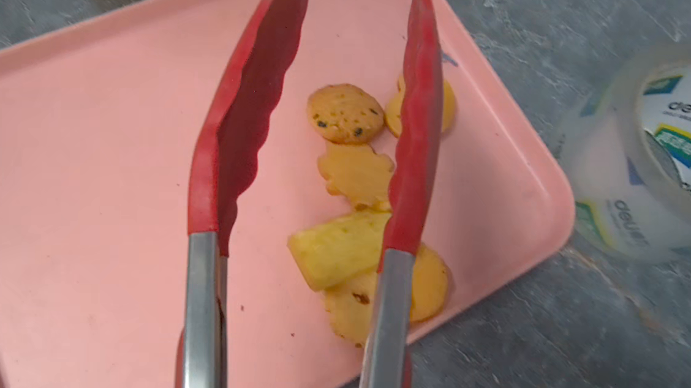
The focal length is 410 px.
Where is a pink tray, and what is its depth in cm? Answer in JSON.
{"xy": [45, 138], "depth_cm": 21.7}
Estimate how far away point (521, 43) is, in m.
0.273
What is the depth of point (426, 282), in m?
0.203
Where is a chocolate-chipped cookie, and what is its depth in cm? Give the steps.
Pixel: (347, 115)
Opposite edges: (307, 114), (383, 114)
Size in the image = 383 - 307 = 76 px
True size ~ 4.3 cm
Depth = focal length * true size / size in the image = 410 * 4.3 / 76 = 23.2 cm
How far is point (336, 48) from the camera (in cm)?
25.2
